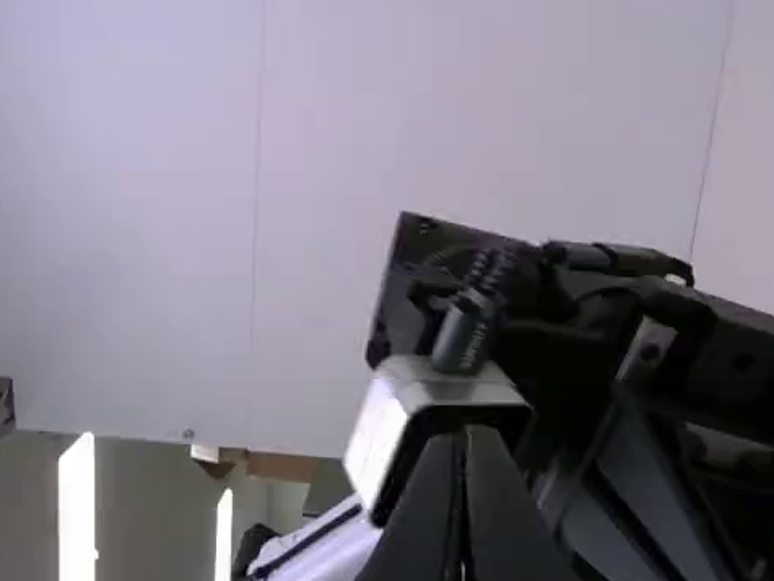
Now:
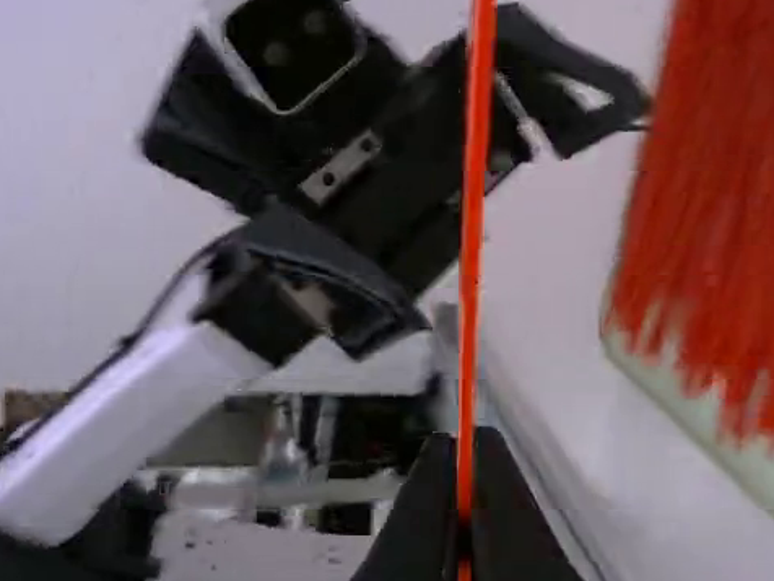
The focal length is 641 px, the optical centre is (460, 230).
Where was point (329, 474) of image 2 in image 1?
hidden
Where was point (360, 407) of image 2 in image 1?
hidden
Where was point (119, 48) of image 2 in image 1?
[343, 140]
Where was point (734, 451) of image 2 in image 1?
out of view
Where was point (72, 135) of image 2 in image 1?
[301, 221]
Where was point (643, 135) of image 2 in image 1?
out of view
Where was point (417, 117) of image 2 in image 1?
moved
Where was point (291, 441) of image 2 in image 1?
hidden
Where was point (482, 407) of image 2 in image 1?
hidden
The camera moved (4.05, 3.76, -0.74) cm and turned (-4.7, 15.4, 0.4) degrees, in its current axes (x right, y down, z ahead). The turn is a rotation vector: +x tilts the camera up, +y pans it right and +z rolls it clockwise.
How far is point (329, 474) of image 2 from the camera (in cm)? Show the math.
Match in image 1: hidden, so can't triangulate
Depth ≈ 187.9 cm
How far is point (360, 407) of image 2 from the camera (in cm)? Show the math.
Match in image 1: hidden, so can't triangulate
Depth ≈ 190.1 cm
